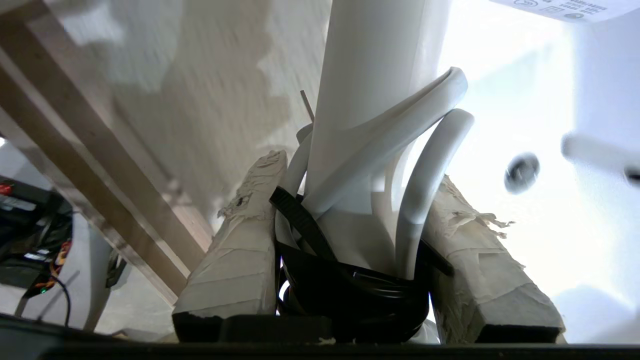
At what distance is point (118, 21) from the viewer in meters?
0.598

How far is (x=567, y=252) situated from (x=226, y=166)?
68.0cm

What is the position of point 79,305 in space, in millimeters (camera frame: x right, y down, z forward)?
(-658, 339, 894)

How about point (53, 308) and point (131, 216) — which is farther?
point (53, 308)

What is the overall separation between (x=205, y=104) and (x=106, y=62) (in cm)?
19.1

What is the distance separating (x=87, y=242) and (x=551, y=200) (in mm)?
971

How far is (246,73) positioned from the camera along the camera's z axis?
0.682 m

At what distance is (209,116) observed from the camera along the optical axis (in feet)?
2.325

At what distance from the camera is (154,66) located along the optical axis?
2.110 feet

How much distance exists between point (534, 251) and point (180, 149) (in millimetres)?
709

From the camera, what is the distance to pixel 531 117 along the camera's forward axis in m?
0.404

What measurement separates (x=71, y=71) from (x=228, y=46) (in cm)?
29.6

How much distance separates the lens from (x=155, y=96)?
668 mm

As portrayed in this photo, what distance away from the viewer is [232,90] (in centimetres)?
69.0

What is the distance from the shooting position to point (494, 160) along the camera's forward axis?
1.396 ft

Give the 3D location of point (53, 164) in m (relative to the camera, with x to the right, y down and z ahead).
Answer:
(-0.428, -0.027, 0.525)

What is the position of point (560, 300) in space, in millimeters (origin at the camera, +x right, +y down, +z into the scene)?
(377, 187, 510)

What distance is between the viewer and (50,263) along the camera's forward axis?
2.693 ft

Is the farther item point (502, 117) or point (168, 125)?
point (168, 125)

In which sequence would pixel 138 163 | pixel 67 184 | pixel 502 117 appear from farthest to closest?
pixel 138 163 > pixel 67 184 > pixel 502 117

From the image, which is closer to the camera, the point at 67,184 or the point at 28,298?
the point at 67,184

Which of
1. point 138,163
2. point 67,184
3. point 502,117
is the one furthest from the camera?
point 138,163

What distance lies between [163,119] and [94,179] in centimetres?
18.0
